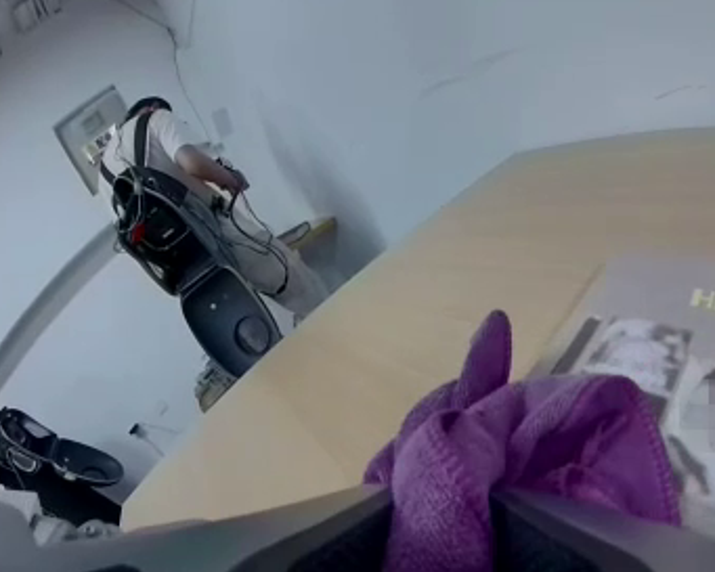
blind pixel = not visible
